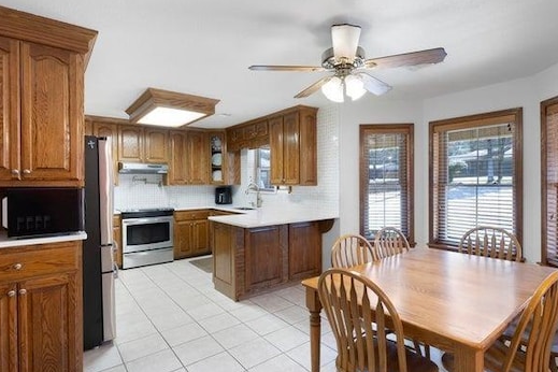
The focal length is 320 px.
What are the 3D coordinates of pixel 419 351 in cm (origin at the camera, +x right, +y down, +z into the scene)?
(96, 112, 216)

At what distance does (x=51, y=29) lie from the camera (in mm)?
2036

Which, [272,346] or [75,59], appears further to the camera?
[272,346]

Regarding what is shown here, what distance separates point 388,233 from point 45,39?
293 cm

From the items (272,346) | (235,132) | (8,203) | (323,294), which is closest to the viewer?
(323,294)

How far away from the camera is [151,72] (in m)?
2.95

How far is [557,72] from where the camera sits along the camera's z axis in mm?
2638

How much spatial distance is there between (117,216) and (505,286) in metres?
4.80

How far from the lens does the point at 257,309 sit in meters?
3.35

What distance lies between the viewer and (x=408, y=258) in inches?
97.1

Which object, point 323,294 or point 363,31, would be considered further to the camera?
point 363,31

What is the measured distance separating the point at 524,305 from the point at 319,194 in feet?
9.55

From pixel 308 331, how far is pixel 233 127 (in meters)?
3.79

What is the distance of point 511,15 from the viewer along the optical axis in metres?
1.84

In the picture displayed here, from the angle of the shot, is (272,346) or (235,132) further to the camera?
(235,132)

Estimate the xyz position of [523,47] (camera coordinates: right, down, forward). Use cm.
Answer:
(184, -104, 231)

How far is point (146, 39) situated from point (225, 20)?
0.64m

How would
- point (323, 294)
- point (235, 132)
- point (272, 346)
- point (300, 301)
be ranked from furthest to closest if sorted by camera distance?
point (235, 132) → point (300, 301) → point (272, 346) → point (323, 294)

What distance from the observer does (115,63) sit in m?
2.74

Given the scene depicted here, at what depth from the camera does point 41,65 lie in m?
2.06

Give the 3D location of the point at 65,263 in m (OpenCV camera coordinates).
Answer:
(-1.29, 0.47, 2.07)

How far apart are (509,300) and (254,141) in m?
4.13

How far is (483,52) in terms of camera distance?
2.40 metres
